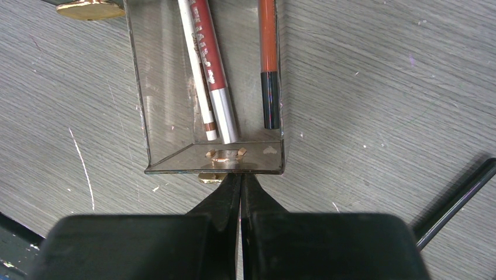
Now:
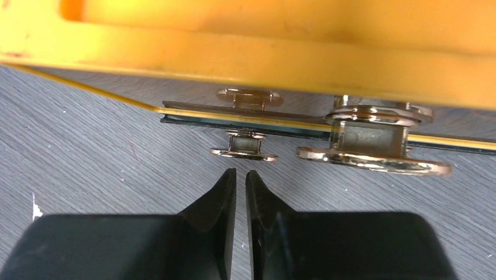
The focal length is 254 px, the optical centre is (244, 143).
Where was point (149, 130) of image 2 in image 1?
[41, 21]
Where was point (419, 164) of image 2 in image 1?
out of view
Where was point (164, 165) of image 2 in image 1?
[61, 50]
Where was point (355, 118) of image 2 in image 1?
out of view
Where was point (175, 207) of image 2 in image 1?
[78, 85]
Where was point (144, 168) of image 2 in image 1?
[47, 56]
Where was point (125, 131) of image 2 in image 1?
[24, 26]
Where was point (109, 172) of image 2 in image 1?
[23, 66]
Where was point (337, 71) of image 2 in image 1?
out of view
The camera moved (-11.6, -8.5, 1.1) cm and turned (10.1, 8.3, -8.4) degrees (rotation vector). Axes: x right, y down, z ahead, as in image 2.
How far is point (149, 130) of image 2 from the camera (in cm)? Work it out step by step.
Match in image 1: (41, 21)
Lens distortion: small
With the camera's turn undone = (41, 21) rotated by (-10.1, -8.3, 8.4) degrees = (12, 29)
Shift in x = 12 − 149 = -137 px
Pixels from centre = 12 − 244 = -232 px
Depth = (focal length × move right − pixels from centre × move ahead) / shift = (254 × (-11.6) − (-232) × 1.1) / (-137) = (-2946.4 − (-255.2)) / (-137) = -2691.2 / (-137) = 19.6 cm
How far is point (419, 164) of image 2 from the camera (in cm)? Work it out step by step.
Match in image 1: out of view, so can't triangulate
Depth by eye ≈ 6.7 cm
